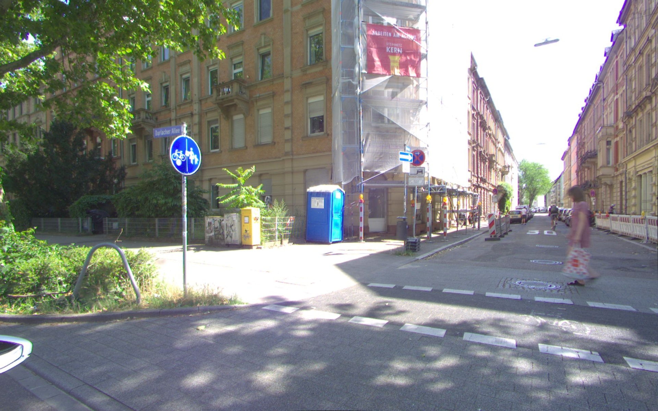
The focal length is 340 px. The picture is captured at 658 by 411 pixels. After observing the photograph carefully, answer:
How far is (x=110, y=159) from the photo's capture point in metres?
24.5

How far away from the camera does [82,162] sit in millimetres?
22253

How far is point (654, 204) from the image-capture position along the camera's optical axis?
2063 cm

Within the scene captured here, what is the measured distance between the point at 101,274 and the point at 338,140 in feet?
35.6

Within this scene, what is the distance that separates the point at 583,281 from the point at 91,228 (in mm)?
23139

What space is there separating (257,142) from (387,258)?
12.6 metres

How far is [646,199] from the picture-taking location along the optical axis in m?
23.2

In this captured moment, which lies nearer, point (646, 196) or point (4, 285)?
point (4, 285)

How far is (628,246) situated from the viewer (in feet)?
45.4

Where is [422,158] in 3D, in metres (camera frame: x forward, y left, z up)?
(11.92, -3.30, 1.84)

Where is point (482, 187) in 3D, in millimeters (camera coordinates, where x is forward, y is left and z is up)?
(38882, -17635, 2710)

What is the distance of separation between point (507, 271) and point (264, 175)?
14832 mm

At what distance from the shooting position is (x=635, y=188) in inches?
977

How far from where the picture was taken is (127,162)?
27.6 metres

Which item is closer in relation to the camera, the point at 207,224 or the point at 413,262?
the point at 413,262

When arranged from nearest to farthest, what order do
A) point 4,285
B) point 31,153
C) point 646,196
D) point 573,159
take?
point 4,285 < point 31,153 < point 646,196 < point 573,159

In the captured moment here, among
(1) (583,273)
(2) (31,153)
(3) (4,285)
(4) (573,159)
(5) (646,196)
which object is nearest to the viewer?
(3) (4,285)

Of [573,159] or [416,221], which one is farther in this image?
[573,159]

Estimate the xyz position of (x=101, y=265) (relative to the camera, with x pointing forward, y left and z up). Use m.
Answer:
(5.45, 3.69, -0.85)

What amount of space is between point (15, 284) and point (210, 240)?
7225mm

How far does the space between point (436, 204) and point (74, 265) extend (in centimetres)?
2015

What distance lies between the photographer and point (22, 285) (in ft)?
16.9

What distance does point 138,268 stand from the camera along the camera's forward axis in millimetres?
5686
